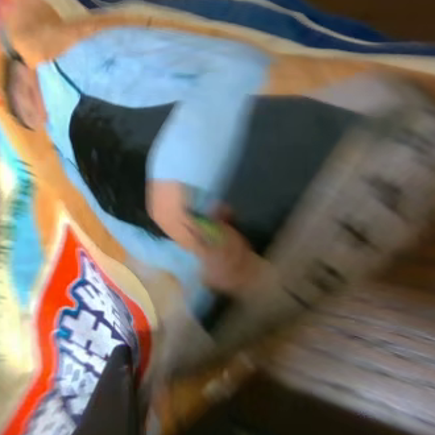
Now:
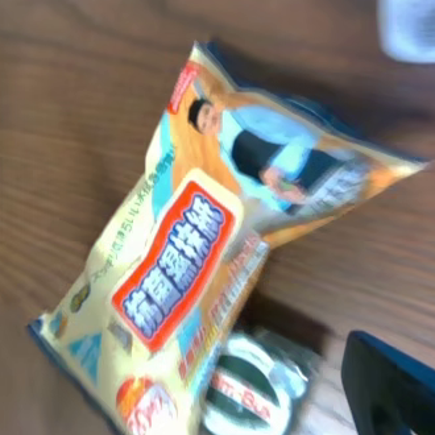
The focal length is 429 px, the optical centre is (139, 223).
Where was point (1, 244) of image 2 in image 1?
out of view
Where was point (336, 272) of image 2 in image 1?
out of view
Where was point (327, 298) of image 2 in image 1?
out of view
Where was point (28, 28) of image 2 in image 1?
out of view
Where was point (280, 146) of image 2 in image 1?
moved
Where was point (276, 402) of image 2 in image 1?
out of view
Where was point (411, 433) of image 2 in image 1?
on the gripper
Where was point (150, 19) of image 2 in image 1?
out of view
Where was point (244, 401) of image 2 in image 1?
out of view
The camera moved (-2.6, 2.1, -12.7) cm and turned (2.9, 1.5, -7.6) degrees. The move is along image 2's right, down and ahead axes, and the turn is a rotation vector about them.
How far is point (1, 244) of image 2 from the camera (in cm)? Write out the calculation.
Same point in image 1: out of view, so can't triangulate
Depth by eye ~ 36.6 cm
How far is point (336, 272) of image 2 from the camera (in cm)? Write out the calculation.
Same point in image 1: out of view, so can't triangulate
Depth by eye ~ 21.9 cm
